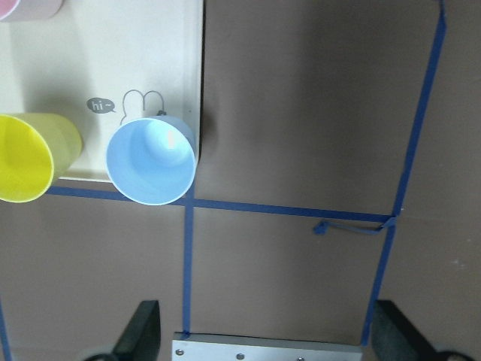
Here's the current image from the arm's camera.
- distance gripper fingertips→the cup at pixel (x=34, y=158)?
- About 30.2 cm
